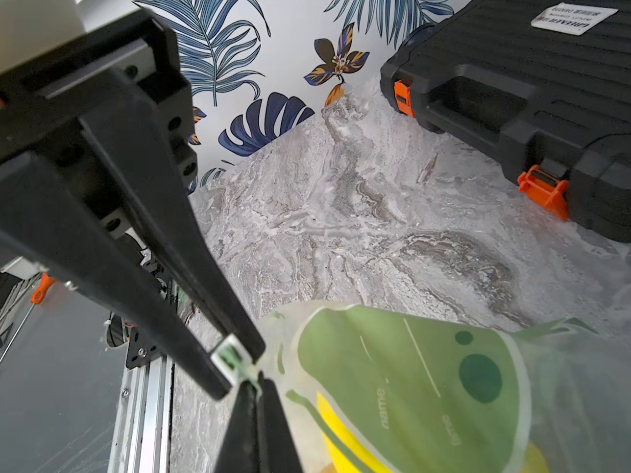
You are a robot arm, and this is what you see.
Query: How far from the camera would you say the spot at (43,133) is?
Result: 0.074 m
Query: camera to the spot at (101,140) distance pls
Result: 0.080 m
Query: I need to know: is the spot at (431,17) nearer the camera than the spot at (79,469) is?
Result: no
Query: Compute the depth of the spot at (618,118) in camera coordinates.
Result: 0.309 m
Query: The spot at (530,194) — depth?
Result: 0.358 m
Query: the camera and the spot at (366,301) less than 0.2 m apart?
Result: no
